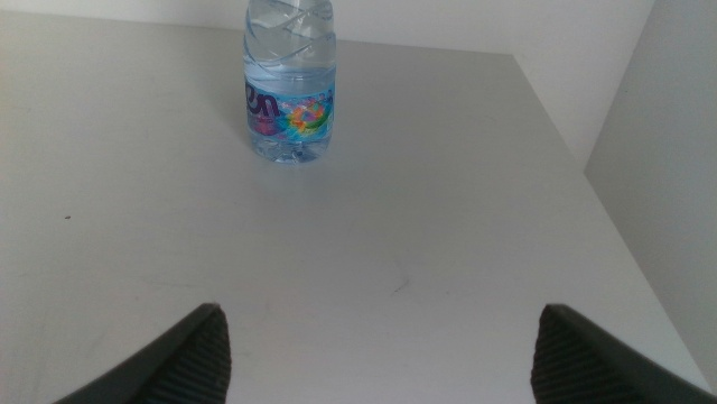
Query: How much extra distance from the camera does the point at 560,18 have compared with the point at 540,186? Answer in inches. Digits only.
Result: 7.1
Query: Taking depth into account, what's the distance between the point at 560,18 and the point at 540,186? Answer in inches. Digits only.
Result: 11.1
Query: what is distance of the point at 416,192 to the camera
Answer in inches. Digits only.
Result: 14.6
Query: How far does the camera sit from the point at 611,227? Answer in inches. Digits only.
Result: 14.1
Query: How far does the point at 169,93 sit from the point at 227,200? Answer in inches. Digits only.
Result: 6.6
Query: Does the point at 227,200 sit beyond the 8 inches mark from the camera? (yes/no)
Result: Yes
Query: please estimate depth for the point at 169,93
Answer in inches. Digits only.
Result: 17.9
Query: What's the camera's distance to the point at 534,141? Answer in inches. Digits only.
Result: 17.7
